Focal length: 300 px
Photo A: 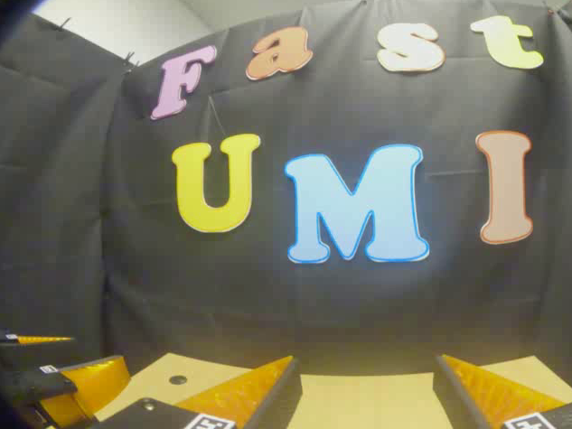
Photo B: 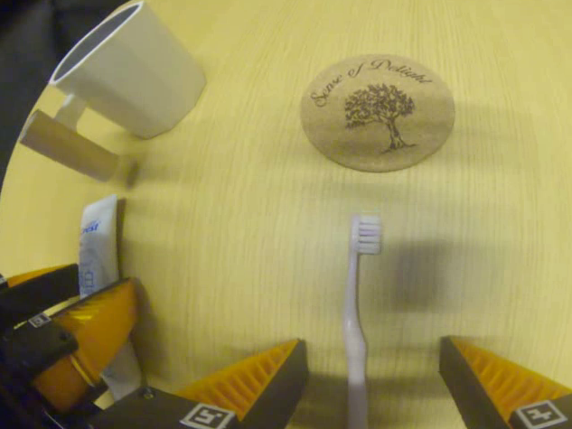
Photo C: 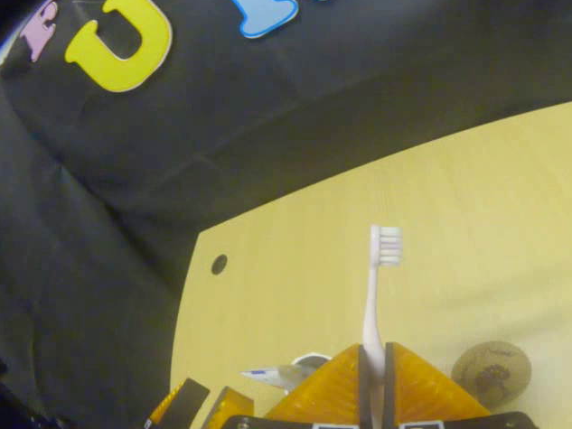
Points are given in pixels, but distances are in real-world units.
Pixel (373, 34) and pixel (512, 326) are 51.6 centimeters apart.
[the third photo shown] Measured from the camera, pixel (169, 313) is 93.9 centimeters away.
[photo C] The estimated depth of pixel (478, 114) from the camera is 45.5 centimeters.
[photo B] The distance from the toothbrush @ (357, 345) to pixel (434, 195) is 10.6 centimeters.
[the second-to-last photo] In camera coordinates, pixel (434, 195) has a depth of 15.3 centimeters.
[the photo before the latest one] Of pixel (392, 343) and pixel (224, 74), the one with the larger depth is pixel (224, 74).
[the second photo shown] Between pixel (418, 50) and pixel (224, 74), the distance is 15.8 centimeters.
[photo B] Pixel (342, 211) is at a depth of 16.6 centimeters.
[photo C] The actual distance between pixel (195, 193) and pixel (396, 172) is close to 57.8 centimeters.
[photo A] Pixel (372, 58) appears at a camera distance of 72.2 centimeters.
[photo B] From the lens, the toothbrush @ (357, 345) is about 14.3 centimeters away.
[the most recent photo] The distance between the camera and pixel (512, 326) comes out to 23.7 centimeters.
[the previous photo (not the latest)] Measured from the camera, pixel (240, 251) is 18.0 centimeters away.
